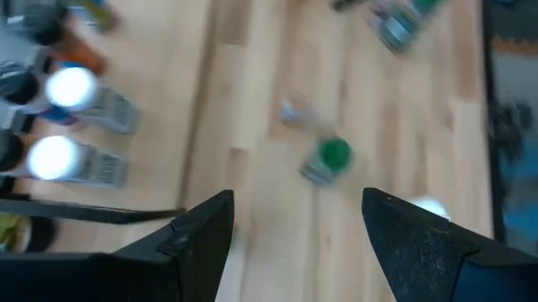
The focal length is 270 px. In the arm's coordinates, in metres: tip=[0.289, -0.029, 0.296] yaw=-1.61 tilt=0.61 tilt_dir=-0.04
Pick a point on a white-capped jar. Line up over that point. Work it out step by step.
White-capped jar: at (76, 91)
Going straight down, the gripper lands at: (277, 219)
Error right in the picture ~ -0.212 m
Error up in the picture ~ 0.123 m
Picture right, in the arm's axes = (cos(yaw), sin(yaw)) = (cos(-1.61), sin(-1.61)) = (-0.039, -0.999)
Picture up, in the arm's axes = (-sin(yaw), cos(yaw)) = (0.999, -0.039)
Move = error right * picture right + error up * picture up = -0.212 * (-0.039, -0.999) + 0.123 * (0.999, -0.039) = (0.131, 0.207) m
Target = tip + move = (0.289, -0.029) + (0.131, 0.207) = (0.420, 0.178) m
Length of the move = sqrt(0.131**2 + 0.207**2) = 0.245 m
Lined up to begin with (within 0.02 m)? 0.245 >= 0.02, so no
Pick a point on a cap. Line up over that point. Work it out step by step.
Cap: at (19, 84)
Going straight down, the gripper lands at: (277, 219)
Error right in the picture ~ -0.270 m
Error up in the picture ~ 0.131 m
Picture right, in the arm's axes = (cos(yaw), sin(yaw)) = (cos(-1.61), sin(-1.61)) = (-0.039, -0.999)
Picture up, in the arm's axes = (-sin(yaw), cos(yaw)) = (0.999, -0.039)
Move = error right * picture right + error up * picture up = -0.270 * (-0.039, -0.999) + 0.131 * (0.999, -0.039) = (0.141, 0.265) m
Target = tip + move = (0.289, -0.029) + (0.141, 0.265) = (0.430, 0.236) m
Length of the move = sqrt(0.141**2 + 0.265**2) = 0.300 m
Lined up to begin with (within 0.02 m)? 0.300 >= 0.02, so no
